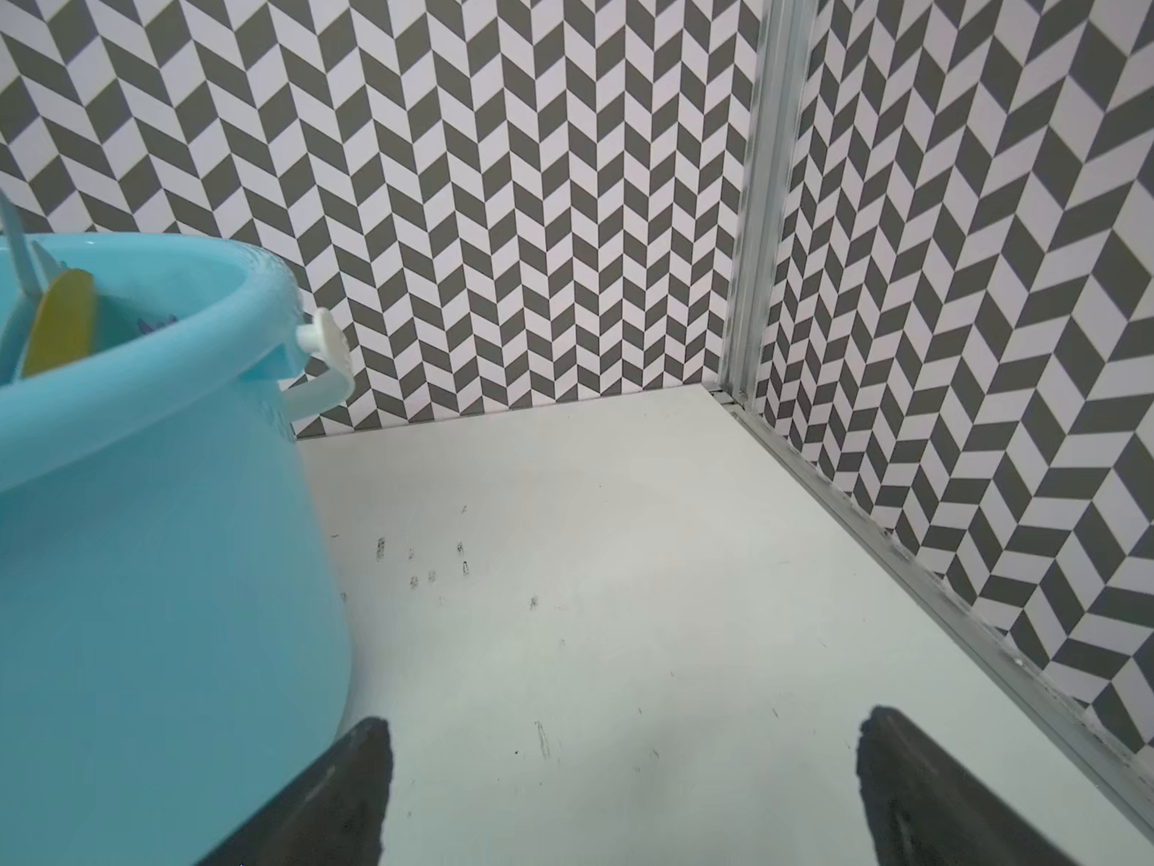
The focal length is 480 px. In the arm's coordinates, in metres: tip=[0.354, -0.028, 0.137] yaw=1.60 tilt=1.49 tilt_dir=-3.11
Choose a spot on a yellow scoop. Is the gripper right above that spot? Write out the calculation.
Yellow scoop: at (61, 322)
Where the gripper would land: below the picture
Error right in the picture ≈ -0.192 m
Error up in the picture ≈ 0.111 m
Picture right, in the arm's axes = (cos(yaw), sin(yaw)) = (cos(1.60), sin(1.60)) = (-0.029, 1.000)
Picture up, in the arm's axes = (-sin(yaw), cos(yaw)) = (-1.000, -0.029)
Move = error right × picture right + error up × picture up = -0.192 × (-0.029, 1.000) + 0.111 × (-1.000, -0.029) = (-0.105, -0.195) m
Goal = tip + move = (0.354, -0.028) + (-0.105, -0.195) = (0.249, -0.223) m
Distance to move = √((-0.105)² + (-0.195)²) = 0.221 m
Lined up (within 0.02 m)? 0.221 ≥ 0.02, so no
